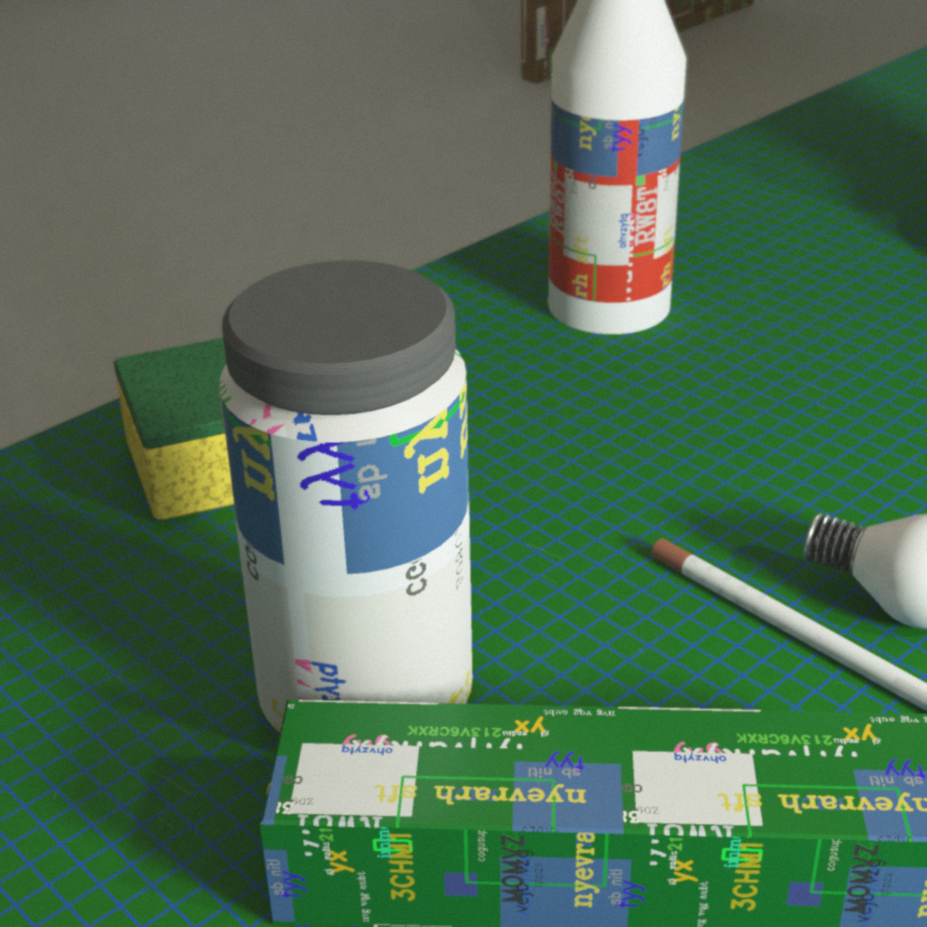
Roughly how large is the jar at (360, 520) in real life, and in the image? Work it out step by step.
Actual size ~ 12.4 cm
Opposite edges: (327, 262), (383, 700)
Size in pixels = sqrt((383 - 327)**2 + (700 - 262)**2) = 442 px
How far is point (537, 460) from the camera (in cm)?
57.8
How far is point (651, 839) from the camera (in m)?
0.373
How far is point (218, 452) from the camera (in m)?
0.541
